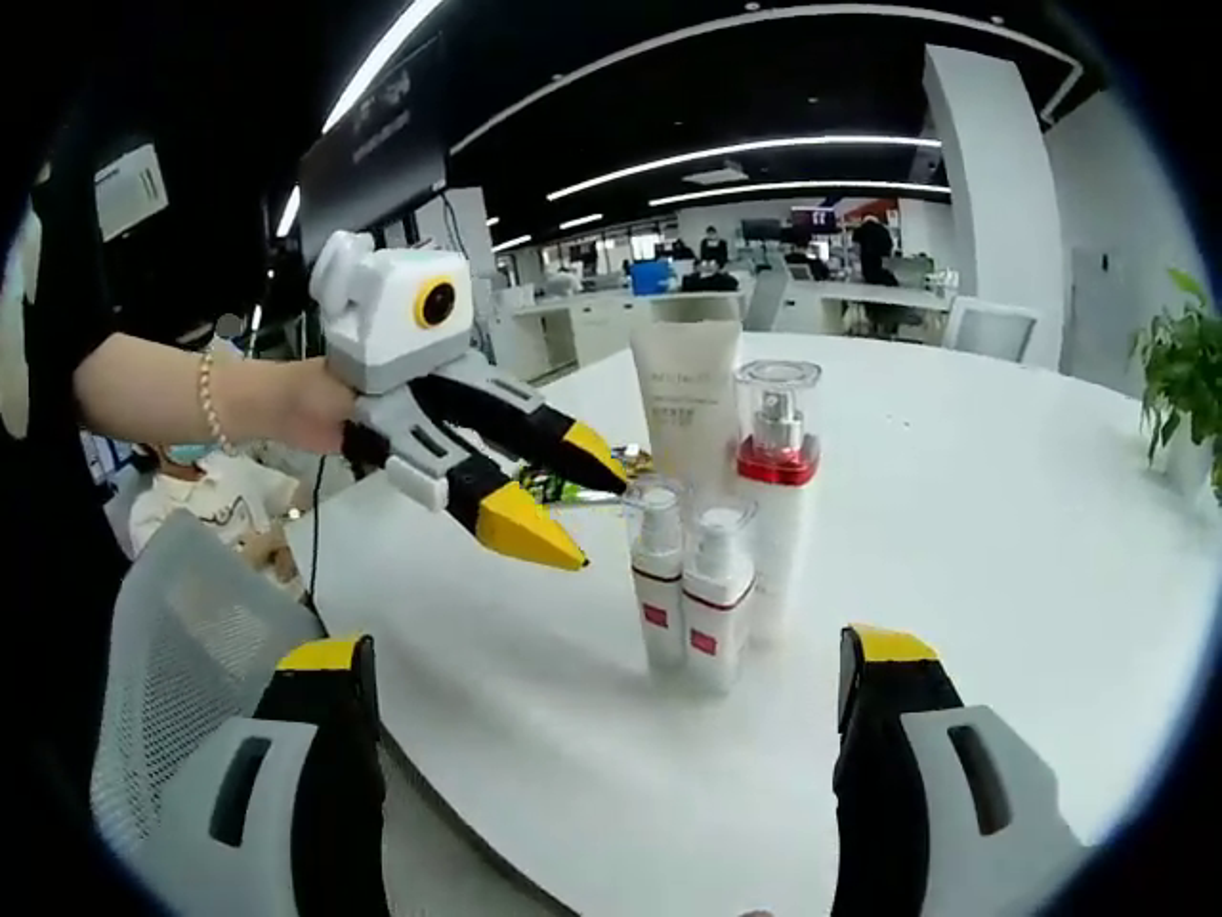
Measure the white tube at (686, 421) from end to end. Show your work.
Actual span ≈ 8.5 cm
Edge pixels: (686, 323), (686, 484)
Span in pixels = 484 − 323 = 161 px
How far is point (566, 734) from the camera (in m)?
0.192
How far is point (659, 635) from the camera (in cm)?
21.1
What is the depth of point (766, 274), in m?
2.057
